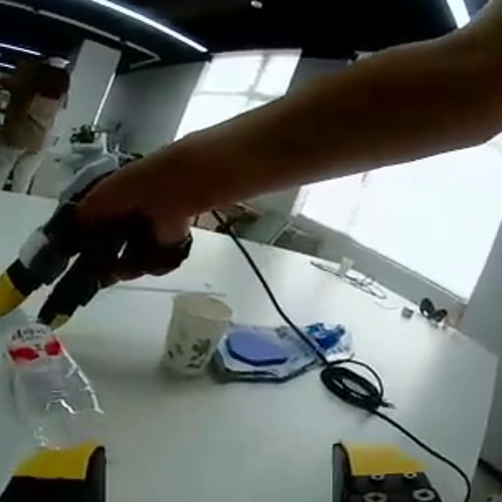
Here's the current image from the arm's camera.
Estimate the camera's range to the paper cup. Give it in inches.
14.5
Is the paper cup's width under 1 inch? Answer yes or no.
No.
How long do you think the paper cup is in inches?
3.9
